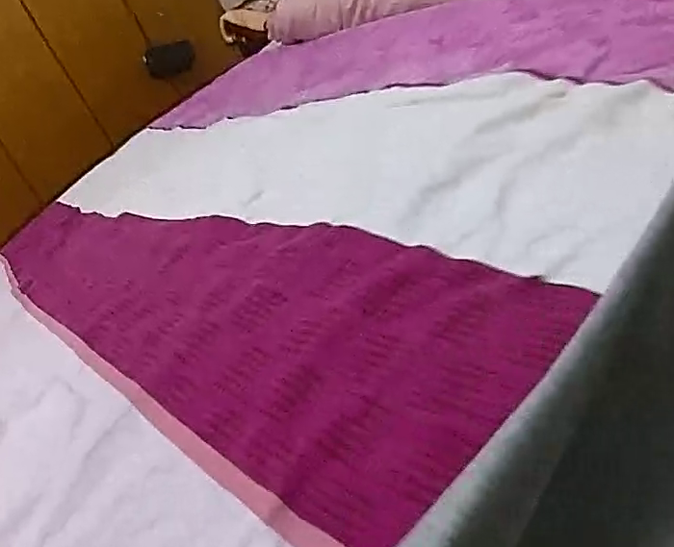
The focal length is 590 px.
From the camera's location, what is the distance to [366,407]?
287 millimetres

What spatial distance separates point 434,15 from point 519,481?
3.392 ft

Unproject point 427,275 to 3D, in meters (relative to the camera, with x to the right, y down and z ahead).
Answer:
(0.055, 0.001, 0.357)

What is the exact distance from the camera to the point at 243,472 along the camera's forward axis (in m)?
0.286

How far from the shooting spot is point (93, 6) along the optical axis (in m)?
2.399

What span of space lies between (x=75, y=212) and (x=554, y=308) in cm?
97.5

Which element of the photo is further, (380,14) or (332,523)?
(380,14)

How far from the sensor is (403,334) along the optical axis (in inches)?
12.65

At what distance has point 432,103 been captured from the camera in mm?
605

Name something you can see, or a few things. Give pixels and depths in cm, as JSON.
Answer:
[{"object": "bed", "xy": [246, 357], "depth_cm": 36.9}]

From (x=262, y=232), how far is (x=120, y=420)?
20.7 centimetres

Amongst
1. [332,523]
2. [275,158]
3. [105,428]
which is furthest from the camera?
[275,158]

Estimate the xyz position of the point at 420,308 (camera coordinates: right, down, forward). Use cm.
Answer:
(4.7, 1.9, 33.4)

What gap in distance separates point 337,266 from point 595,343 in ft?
0.882

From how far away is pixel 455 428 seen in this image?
251 mm

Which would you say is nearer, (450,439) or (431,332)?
(450,439)

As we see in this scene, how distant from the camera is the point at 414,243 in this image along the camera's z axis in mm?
394

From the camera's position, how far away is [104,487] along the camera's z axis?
32.7 centimetres
